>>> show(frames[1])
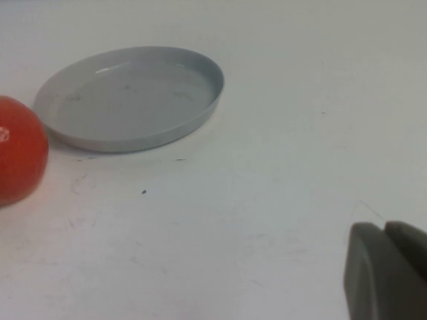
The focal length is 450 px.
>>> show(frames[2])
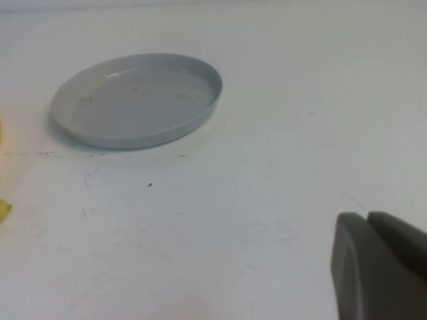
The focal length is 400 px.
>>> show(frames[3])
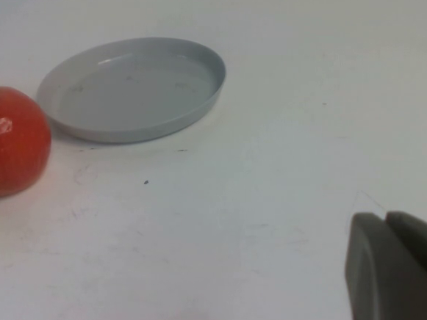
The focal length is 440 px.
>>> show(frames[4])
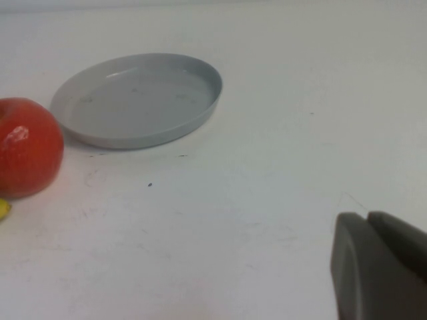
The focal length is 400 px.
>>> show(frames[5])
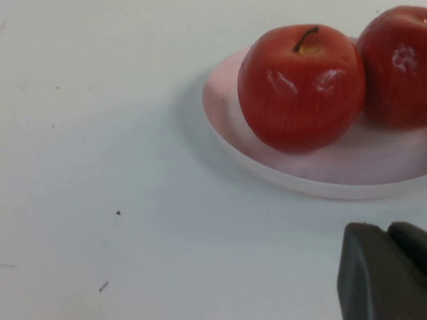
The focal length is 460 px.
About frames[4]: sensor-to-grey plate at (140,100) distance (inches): 17.8
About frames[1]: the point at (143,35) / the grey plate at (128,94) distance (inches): 6.7
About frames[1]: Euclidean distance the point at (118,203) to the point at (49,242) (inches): 2.2
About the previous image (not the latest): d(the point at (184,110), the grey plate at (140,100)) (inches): 2.3
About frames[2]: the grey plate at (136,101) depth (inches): 17.8
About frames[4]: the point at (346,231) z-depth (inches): 4.3
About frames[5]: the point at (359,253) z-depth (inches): 3.9
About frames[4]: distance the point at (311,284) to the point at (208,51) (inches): 15.3
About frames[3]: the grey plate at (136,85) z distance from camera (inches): 18.1
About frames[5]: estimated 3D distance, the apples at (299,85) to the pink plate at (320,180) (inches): 2.6
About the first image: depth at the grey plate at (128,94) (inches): 18.1
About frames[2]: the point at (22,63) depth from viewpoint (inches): 22.3
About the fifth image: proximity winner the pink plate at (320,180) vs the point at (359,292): point at (359,292)
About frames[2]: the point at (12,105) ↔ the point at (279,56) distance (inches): 13.0
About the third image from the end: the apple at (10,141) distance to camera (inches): 12.3
